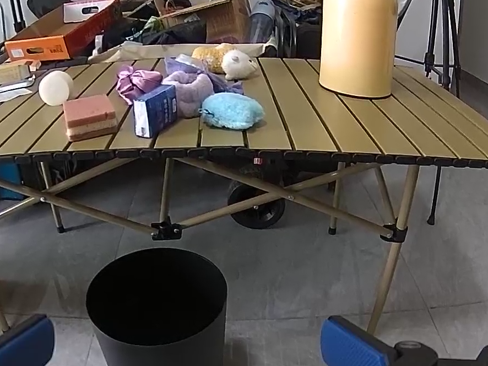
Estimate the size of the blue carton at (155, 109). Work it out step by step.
True size ≈ 6.5 cm
Opposite edges: (154, 88), (157, 136)
Size in pixels = √((157 - 154)² + (136 - 88)²) = 48 px
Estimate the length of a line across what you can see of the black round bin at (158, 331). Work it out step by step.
True size ≈ 19.3 cm
Opposite edges: (97, 339), (224, 339)
Size in pixels = 224 - 97 = 127 px
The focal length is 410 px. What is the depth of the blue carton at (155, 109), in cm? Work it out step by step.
Depth = focal length × true size / size in pixels = 410 × 6.5 / 48 = 55.5 cm
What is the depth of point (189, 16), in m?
1.08
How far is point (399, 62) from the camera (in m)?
1.32
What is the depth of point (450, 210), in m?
1.23
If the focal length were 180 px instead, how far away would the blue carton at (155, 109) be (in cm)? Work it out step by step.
Depth = focal length × true size / size in pixels = 180 × 6.5 / 48 = 24.4 cm
